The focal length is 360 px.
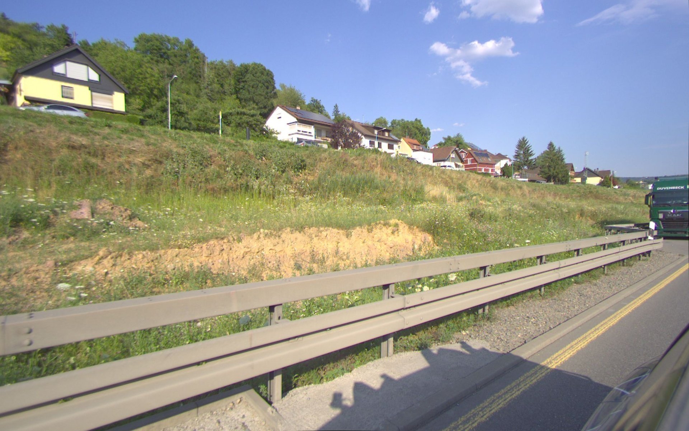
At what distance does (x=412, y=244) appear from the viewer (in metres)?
11.6

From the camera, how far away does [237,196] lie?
66.6 ft

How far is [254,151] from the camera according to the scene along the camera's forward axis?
26371 mm

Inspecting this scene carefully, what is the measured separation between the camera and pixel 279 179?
24557 millimetres

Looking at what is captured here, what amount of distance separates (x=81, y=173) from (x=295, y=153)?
589 inches

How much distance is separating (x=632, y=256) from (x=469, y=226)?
15.3 feet

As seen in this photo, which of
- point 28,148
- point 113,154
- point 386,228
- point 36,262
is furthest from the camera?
point 113,154

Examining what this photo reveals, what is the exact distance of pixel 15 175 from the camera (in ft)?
49.9

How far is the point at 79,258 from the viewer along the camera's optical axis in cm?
662

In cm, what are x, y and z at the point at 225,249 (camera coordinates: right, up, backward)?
(-267, -87, -833)

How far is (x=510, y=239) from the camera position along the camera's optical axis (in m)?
12.4

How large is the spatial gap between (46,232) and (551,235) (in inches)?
659

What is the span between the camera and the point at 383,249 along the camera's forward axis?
11272 mm

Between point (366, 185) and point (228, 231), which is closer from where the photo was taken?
point (228, 231)

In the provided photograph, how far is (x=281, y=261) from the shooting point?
9.00 meters

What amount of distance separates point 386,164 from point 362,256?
2673cm

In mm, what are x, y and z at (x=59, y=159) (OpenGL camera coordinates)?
(-13461, 2390, -17109)

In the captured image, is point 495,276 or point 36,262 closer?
point 36,262

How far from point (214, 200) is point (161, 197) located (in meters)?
2.69

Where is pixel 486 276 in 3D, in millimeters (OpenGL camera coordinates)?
(3780, -1604, -9217)

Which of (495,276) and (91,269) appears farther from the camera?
(495,276)

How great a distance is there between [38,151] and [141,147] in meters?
6.27

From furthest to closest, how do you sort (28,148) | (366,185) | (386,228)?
(366,185) → (28,148) → (386,228)
